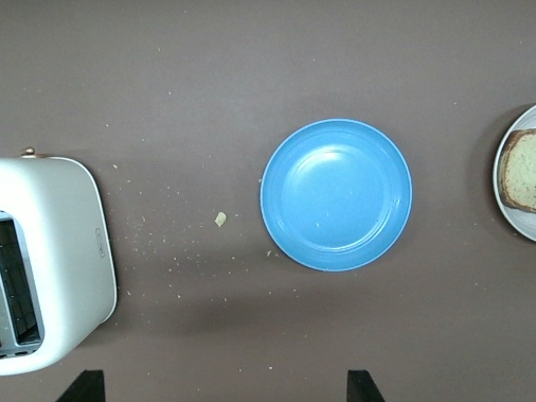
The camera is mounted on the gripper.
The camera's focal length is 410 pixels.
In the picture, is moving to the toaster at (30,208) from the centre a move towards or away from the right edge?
Away from.
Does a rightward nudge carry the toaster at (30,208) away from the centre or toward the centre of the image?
Toward the centre.
